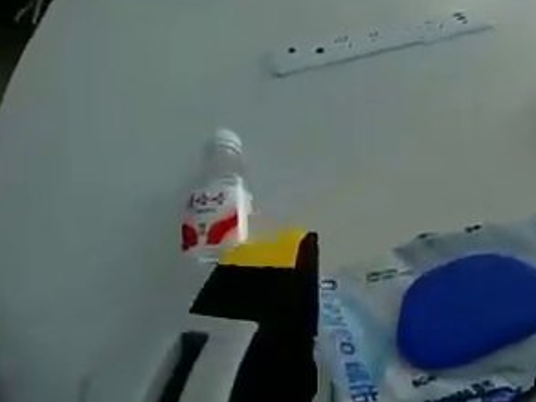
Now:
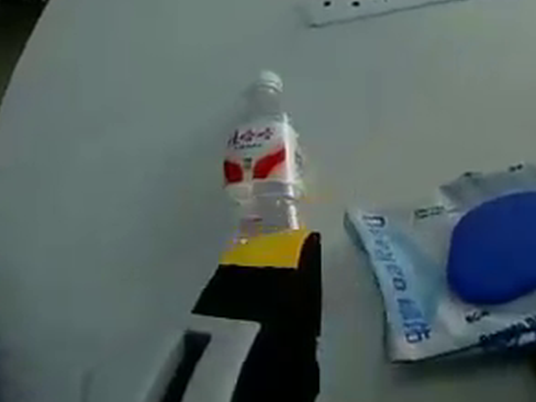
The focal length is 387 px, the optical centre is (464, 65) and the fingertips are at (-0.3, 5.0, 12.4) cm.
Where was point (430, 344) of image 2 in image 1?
out of view
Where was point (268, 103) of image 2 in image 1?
[225, 165]
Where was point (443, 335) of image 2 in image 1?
[389, 398]
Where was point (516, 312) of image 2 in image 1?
[464, 378]
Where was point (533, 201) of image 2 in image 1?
[489, 263]
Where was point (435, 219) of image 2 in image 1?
[388, 282]
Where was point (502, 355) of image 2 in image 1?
out of view
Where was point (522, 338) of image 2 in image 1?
out of view
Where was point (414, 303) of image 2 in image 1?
[363, 366]
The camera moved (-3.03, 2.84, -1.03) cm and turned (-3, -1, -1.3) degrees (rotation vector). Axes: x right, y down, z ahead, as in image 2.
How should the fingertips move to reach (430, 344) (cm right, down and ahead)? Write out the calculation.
In image 1: out of view, so can't triangulate
Depth by eye ≈ 16.1 cm
Right of the camera ≈ -1.8 cm
Down from the camera ≈ 14.4 cm
Offset = (right, down, depth) - fingertips = (-1.8, 14.4, 16.1) - (-0.3, 5.0, 12.4) = (-1.5, 9.4, 3.7) cm
Would the fingertips close on that exact spot? no
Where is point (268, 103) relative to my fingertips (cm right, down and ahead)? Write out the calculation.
In image 1: (225, 165)
Lens distortion: too large to triangulate
Depth by eye ≈ 25.5 cm
Right of the camera ≈ -14.2 cm
Down from the camera ≈ 2.8 cm
Offset = (right, down, depth) - fingertips = (-14.2, 2.8, 25.5) - (-0.3, 5.0, 12.4) = (-13.9, -2.2, 13.1) cm
Would the fingertips close on that exact spot? no
